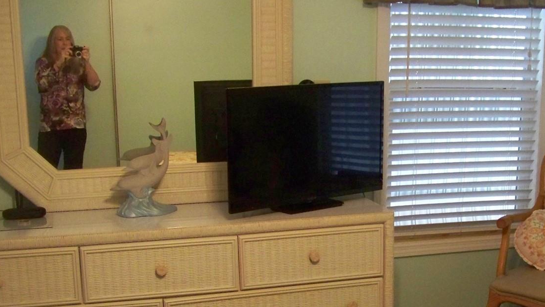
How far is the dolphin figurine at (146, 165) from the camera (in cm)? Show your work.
Edge pixels: (150, 123), (160, 216)
Actual span ~ 33.8 cm
Apparent span = sqrt((160 - 150)**2 + (216 - 123)**2) = 94 px
Focal length ~ 820 px
Distance = focal length * actual span / apparent span = 820 * 33.8 / 94 = 294.9 cm
